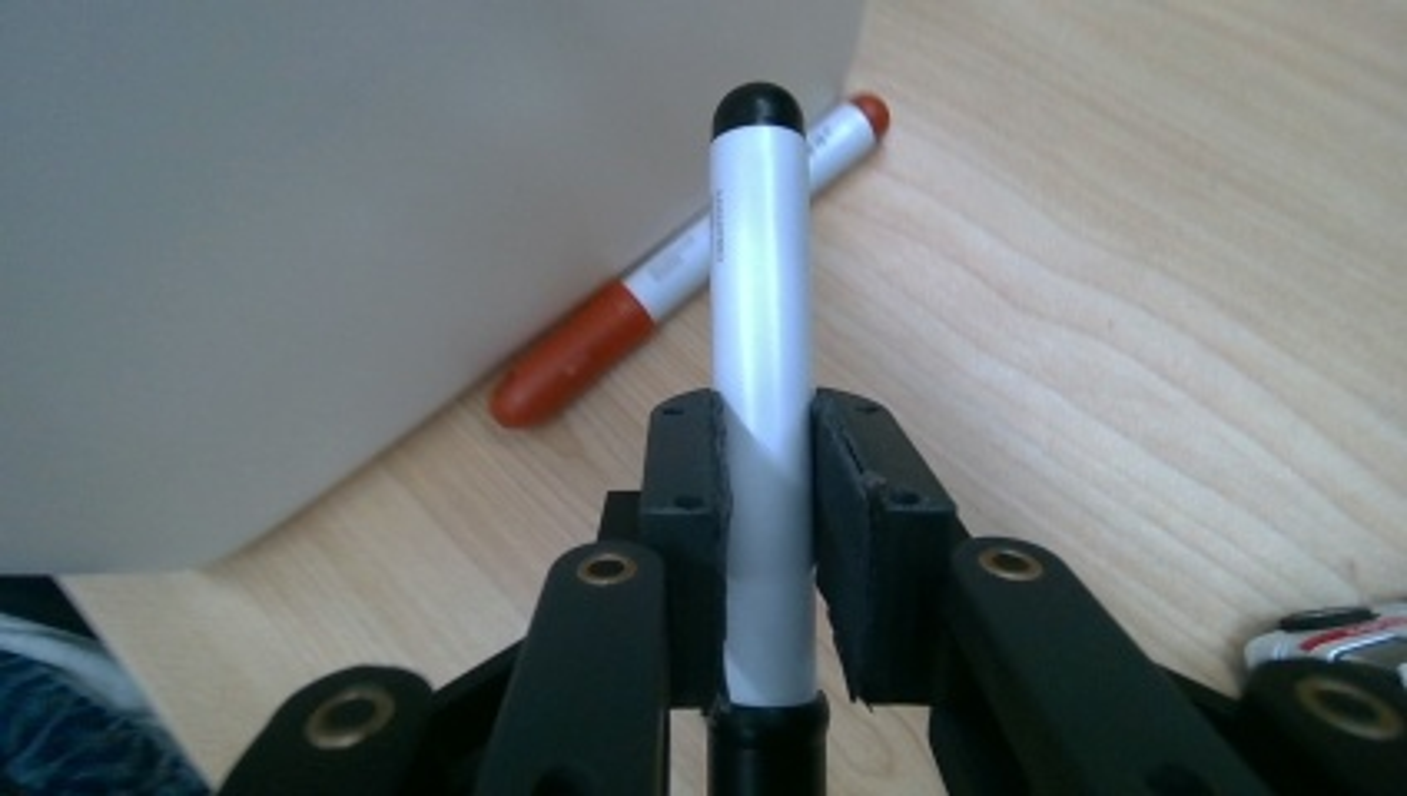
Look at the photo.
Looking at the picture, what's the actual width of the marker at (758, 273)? approx. 0.013 meters
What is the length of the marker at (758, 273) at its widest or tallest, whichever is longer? approx. 0.091 meters
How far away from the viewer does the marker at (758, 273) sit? approx. 0.107 meters
